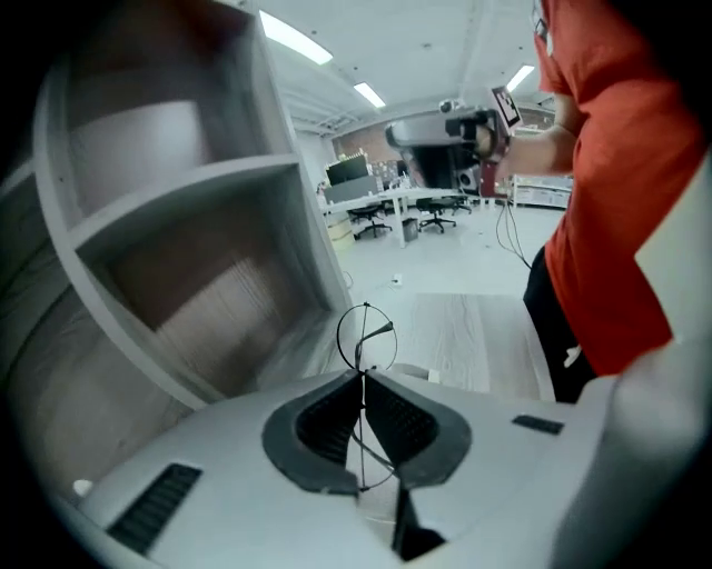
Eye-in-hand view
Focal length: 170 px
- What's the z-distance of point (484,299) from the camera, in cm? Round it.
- 26 centimeters
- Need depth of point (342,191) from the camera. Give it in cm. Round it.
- 205 centimeters
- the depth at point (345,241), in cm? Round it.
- 270 centimeters
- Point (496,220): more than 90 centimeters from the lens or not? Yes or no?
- yes
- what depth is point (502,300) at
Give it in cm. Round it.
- 24 centimeters
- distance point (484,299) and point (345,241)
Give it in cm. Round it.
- 259 centimeters
